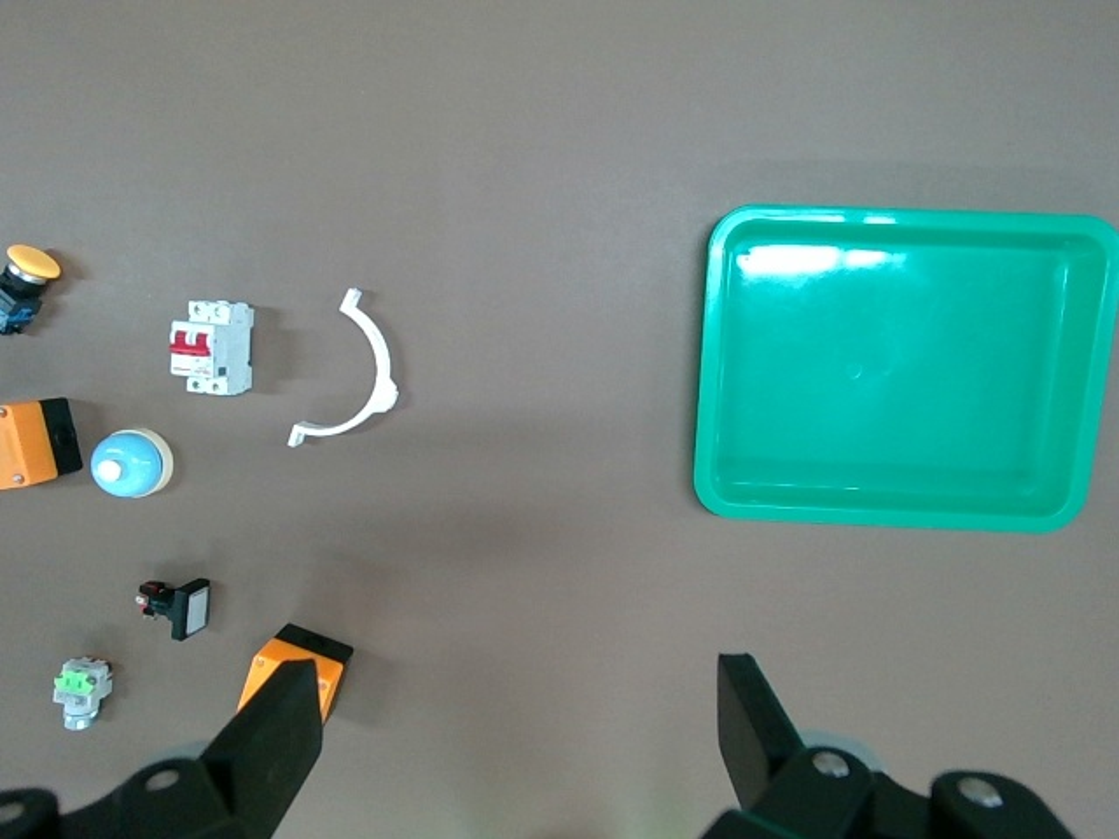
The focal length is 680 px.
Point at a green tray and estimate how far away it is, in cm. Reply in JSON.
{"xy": [903, 366], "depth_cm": 58.6}
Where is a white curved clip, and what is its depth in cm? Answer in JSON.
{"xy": [382, 397], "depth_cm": 59.5}
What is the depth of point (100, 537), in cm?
65.2
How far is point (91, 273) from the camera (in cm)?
61.2
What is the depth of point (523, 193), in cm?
58.2
